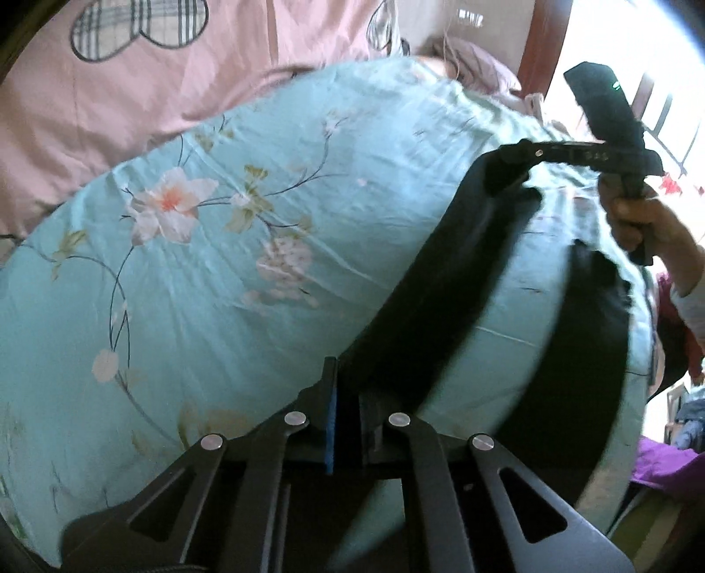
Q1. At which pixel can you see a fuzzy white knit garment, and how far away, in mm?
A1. I don't see any fuzzy white knit garment in this image.

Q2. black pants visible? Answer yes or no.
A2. yes

